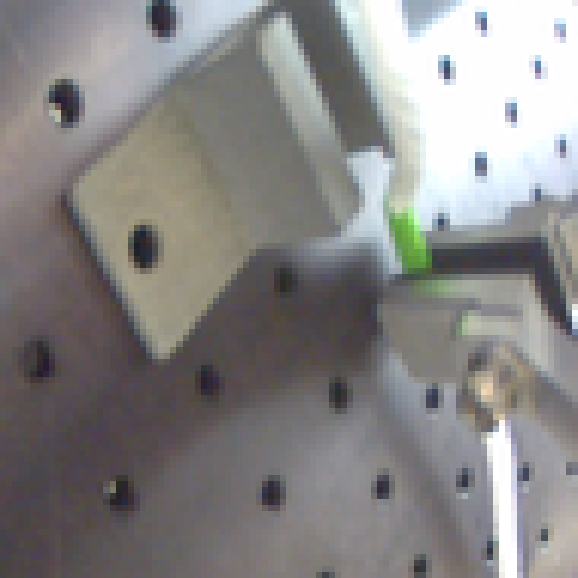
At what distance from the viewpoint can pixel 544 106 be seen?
0.209m

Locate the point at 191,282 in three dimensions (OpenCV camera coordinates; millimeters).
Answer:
(-18, -1, 119)

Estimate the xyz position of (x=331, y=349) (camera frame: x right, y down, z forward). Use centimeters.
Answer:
(1.0, 1.0, 14.6)

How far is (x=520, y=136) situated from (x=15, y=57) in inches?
6.15

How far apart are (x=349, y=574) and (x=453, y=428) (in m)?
0.046

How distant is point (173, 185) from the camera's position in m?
0.117

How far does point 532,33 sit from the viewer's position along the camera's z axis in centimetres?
20.5

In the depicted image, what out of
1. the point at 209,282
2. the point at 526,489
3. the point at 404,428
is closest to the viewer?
the point at 209,282

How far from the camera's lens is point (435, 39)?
171mm

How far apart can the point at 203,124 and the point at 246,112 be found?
0.040 ft

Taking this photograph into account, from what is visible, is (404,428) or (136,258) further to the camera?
(404,428)

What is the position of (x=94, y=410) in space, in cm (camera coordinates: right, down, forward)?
(-3.5, 1.6, 11.0)

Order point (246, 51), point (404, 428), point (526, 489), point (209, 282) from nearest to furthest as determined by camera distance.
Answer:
point (246, 51), point (209, 282), point (404, 428), point (526, 489)

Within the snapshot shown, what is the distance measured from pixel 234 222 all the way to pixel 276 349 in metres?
0.024

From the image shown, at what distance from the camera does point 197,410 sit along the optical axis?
0.124m

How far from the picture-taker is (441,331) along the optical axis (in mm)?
124

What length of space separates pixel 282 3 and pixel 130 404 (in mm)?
66

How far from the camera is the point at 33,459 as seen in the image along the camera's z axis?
0.103 metres

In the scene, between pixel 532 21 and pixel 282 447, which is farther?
pixel 532 21

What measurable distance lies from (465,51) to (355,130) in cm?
7.3

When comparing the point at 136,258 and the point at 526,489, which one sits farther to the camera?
the point at 526,489

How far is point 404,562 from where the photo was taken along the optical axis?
16.1cm

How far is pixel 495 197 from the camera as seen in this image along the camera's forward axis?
0.188m
